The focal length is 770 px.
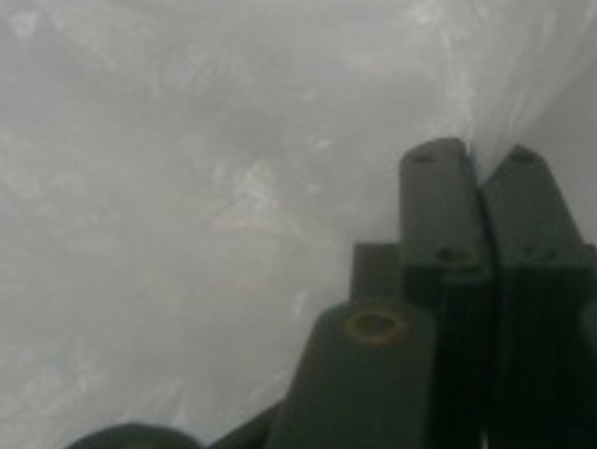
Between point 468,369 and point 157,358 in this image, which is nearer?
point 468,369

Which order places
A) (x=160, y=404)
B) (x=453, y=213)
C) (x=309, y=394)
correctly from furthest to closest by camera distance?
(x=160, y=404) > (x=453, y=213) > (x=309, y=394)

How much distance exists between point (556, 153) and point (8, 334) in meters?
0.086

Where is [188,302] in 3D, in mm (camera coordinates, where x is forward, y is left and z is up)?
(117, 15, -11)

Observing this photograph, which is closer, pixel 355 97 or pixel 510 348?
pixel 510 348

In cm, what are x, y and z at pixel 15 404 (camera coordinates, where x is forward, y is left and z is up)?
(12.0, 4.0, -2.6)

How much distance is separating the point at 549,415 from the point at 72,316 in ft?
0.242

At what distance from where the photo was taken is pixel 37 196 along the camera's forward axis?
0.420 ft

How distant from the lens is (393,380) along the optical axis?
0.064 m

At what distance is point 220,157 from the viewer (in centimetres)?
12.3

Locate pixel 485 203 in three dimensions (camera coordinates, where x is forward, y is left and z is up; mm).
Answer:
(89, -22, 2)

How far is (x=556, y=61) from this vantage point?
0.338 feet

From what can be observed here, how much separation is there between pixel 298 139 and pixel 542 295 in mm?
55

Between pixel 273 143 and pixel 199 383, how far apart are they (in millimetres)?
37

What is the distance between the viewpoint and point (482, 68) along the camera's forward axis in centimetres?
11.1

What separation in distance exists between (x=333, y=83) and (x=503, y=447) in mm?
62

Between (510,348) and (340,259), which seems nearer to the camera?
(510,348)

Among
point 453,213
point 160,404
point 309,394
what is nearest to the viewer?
point 309,394

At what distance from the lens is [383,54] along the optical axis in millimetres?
119

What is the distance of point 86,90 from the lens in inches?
5.14

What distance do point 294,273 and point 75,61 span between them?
0.175ft

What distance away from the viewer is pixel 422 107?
0.378 ft

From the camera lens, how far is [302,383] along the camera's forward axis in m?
0.065
